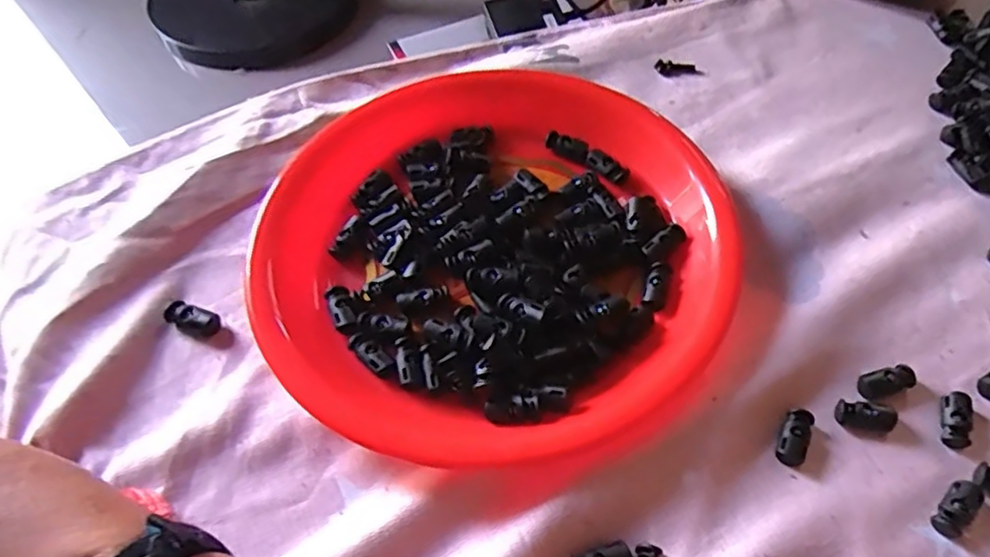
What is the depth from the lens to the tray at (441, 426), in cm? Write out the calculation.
Opposite edges: (245, 268), (742, 268)
Actual span across the line of sight: about 27.7 cm
Span in pixels = 742 - 245 = 497 px
Focal length: about 620 px
Distance = focal length * actual span / span in pixels = 620 * 27.7 / 497 = 34.6 cm
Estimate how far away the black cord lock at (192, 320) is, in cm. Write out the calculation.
Opposite edges: (163, 310), (221, 331)
Actual span across the line of sight: about 3.3 cm
Span in pixels = sqrt((221 - 163)^2 + (331 - 310)^2) = 62 px
Distance = focal length * actual span / span in pixels = 620 * 3.3 / 62 = 33.0 cm
